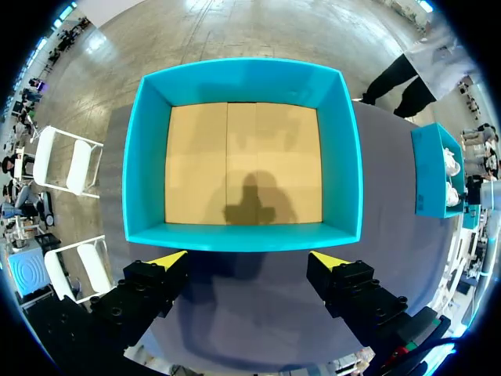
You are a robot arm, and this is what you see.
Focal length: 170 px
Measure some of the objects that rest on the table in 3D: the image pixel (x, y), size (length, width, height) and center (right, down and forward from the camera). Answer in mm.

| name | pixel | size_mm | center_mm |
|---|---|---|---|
| small teal bin | [322, 88] | [380, 308, 135] | [-20, -69, 277] |

